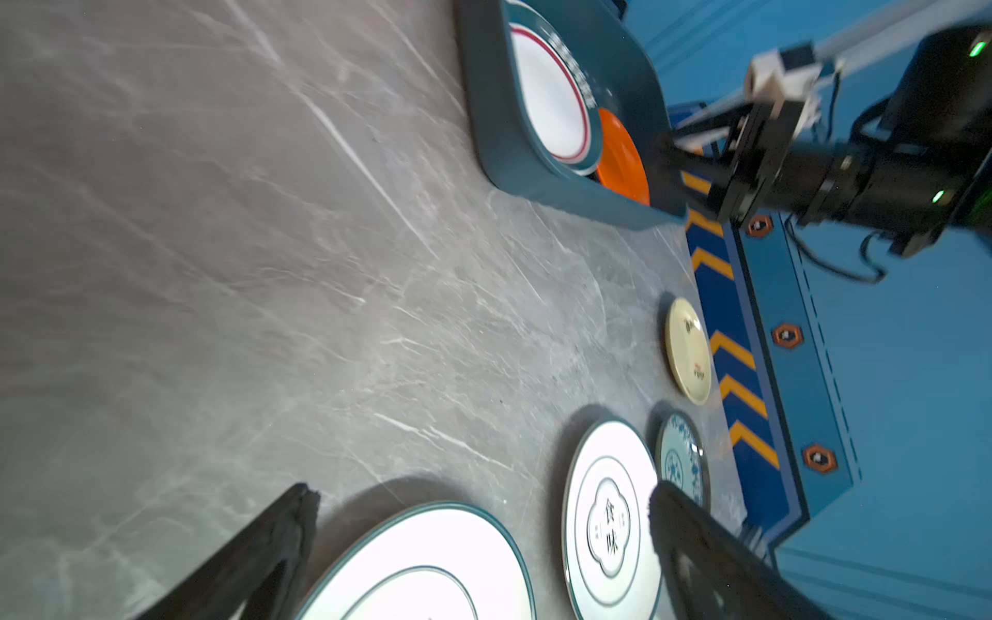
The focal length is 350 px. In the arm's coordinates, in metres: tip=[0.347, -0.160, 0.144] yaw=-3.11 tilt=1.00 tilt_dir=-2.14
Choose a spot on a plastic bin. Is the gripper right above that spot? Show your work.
Plastic bin: pixel (521, 169)
Going straight down, the gripper lands at: (319, 464)
Offset right in the picture ≈ 0.117 m
Offset up in the picture ≈ 0.205 m
Picture right, in the arm's axes = (cos(yaw), sin(yaw)) = (cos(-3.11), sin(-3.11)) = (-1.000, -0.032)
Picture up, in the arm's axes = (-sin(yaw), cos(yaw)) = (0.032, -1.000)
Move = offset right × picture right + offset up × picture up = 0.117 × (-1.000, -0.032) + 0.205 × (0.032, -1.000) = (-0.110, -0.209) m
Target = tip + move = (0.347, -0.160) + (-0.110, -0.209) = (0.237, -0.369) m
Distance to move = √((-0.110)² + (-0.209)²) = 0.236 m
Lined up (within 0.02 m)? 0.236 ≥ 0.02, so no
